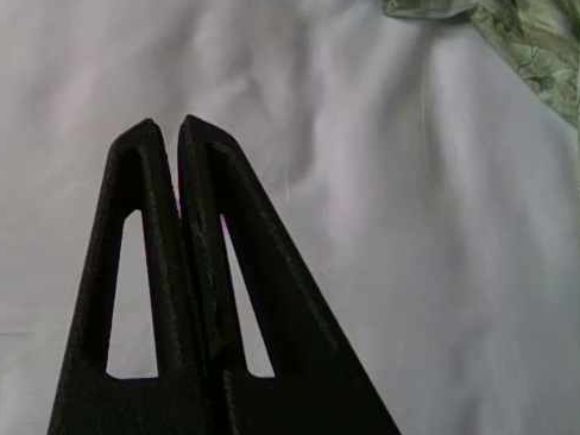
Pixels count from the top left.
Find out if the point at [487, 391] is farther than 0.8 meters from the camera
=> No.
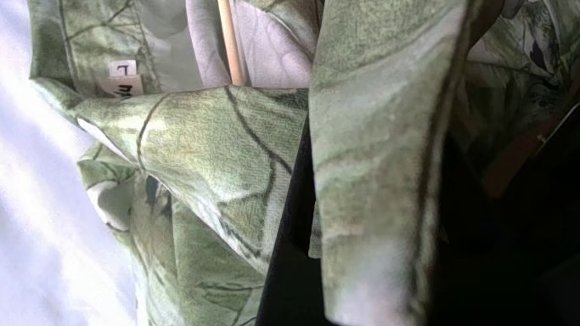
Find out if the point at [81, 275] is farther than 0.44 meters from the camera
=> No.
